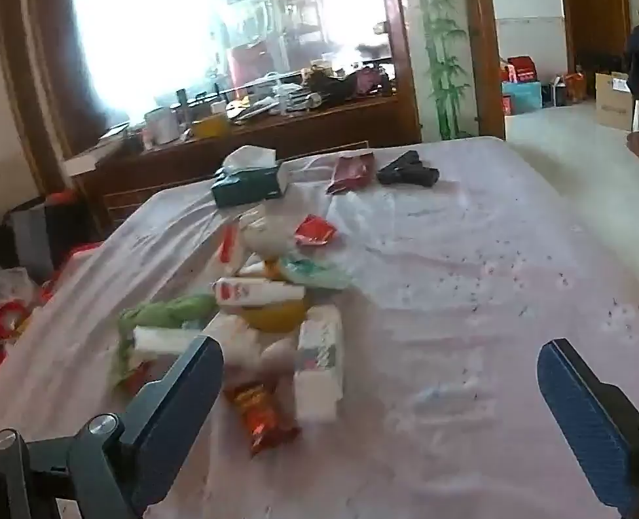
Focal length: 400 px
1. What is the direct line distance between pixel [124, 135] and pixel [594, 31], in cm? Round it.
Around 459 centimeters, point to point.
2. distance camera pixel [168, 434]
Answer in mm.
83 millimeters or so.
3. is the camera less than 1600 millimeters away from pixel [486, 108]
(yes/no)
Yes.
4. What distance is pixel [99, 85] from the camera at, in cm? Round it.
Maybe 146 centimeters.
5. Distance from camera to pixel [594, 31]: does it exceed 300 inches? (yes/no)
No.
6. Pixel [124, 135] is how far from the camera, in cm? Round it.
It's about 145 centimeters away.
